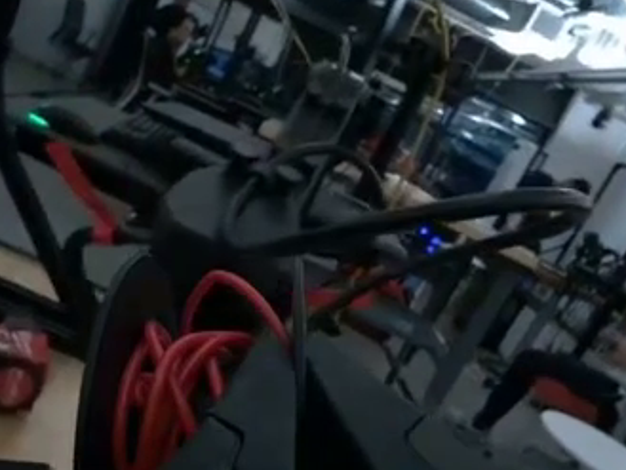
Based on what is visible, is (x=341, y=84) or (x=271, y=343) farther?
(x=341, y=84)

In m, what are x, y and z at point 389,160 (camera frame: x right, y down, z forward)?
(0.158, -0.159, 1.375)

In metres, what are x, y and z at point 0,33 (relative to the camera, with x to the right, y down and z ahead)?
(-0.302, -0.196, 0.572)

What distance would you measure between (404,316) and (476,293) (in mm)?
374

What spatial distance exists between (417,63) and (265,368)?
1.32 metres

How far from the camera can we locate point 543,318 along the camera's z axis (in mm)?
4340

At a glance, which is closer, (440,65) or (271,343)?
(271,343)

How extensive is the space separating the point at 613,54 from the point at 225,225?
17.361 feet

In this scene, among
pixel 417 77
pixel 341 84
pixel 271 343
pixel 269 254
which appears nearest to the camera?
pixel 271 343

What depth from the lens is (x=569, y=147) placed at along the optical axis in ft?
16.34

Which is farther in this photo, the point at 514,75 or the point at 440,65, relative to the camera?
the point at 514,75

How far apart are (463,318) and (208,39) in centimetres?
243.0

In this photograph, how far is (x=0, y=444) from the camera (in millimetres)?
486

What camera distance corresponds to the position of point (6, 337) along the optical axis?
1.727 feet

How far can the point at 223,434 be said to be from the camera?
0.221ft

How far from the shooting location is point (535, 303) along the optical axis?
171.44 inches

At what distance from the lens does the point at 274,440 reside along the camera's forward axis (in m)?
0.07

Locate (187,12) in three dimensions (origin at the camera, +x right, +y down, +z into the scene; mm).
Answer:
(-883, -1546, 4282)

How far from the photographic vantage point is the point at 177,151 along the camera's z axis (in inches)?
41.86

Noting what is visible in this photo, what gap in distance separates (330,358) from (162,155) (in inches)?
40.48

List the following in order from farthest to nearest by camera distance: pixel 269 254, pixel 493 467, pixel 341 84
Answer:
pixel 341 84 > pixel 269 254 > pixel 493 467

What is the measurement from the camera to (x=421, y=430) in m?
0.07

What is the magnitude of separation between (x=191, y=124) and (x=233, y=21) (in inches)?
129.36
